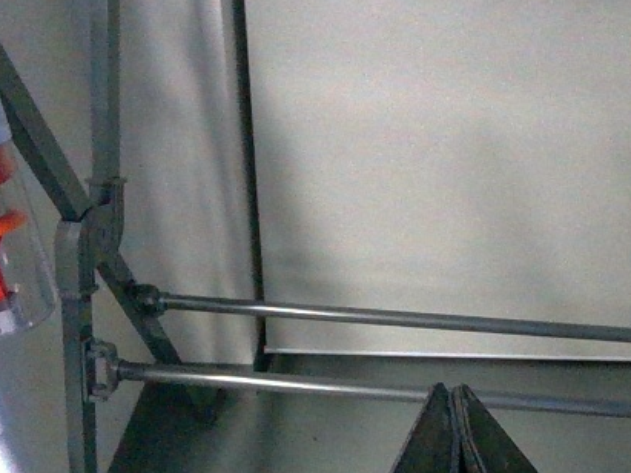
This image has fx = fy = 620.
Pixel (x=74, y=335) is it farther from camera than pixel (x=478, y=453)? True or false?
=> True.
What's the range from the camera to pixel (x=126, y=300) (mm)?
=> The camera is 1005 mm from pixel (x=126, y=300).
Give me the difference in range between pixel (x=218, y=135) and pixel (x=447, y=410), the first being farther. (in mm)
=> 1124 mm more distance.
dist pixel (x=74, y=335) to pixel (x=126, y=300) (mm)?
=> approx 176 mm
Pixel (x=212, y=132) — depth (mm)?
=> It's about 1209 mm away.
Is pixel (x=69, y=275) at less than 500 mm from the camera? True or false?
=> False.
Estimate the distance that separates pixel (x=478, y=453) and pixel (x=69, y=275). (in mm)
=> Straight line: 808 mm.
